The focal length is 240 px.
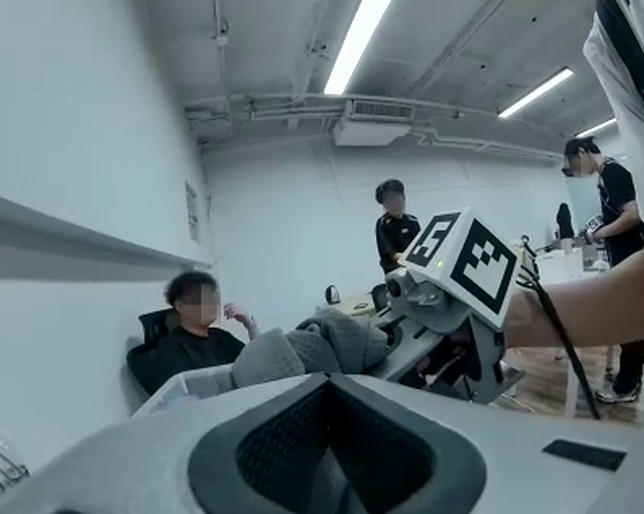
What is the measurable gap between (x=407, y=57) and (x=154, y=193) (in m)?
2.971

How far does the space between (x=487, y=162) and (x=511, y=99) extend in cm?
128.2

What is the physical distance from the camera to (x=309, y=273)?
10.370ft

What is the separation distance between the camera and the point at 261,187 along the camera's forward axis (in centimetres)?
312.9

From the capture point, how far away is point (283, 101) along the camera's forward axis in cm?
265.7

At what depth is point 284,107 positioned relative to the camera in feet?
8.803

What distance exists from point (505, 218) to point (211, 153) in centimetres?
515.3

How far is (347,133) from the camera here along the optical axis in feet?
10.032

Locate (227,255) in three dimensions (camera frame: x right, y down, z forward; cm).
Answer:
(-117.4, -1.8, 294.9)

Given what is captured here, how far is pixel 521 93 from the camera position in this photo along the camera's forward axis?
2.977 m

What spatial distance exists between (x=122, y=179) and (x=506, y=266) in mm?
1400

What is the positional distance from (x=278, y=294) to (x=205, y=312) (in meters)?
1.966

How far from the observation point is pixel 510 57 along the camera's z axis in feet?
7.304

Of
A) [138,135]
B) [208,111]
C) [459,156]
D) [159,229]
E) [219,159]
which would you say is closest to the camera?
[138,135]

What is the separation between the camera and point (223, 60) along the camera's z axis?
65.28 inches

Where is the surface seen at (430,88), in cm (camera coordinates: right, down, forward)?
(155.2, -242.8, 291.3)

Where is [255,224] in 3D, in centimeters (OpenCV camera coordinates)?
(-85.3, -41.6, 306.5)

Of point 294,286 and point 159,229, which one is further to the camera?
point 294,286

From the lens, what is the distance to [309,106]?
8.969ft

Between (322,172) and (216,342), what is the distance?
2.767 metres

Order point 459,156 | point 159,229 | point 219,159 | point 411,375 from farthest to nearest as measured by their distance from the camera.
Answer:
1. point 459,156
2. point 219,159
3. point 159,229
4. point 411,375

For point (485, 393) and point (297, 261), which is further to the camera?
point (297, 261)

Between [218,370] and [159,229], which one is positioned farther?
[159,229]
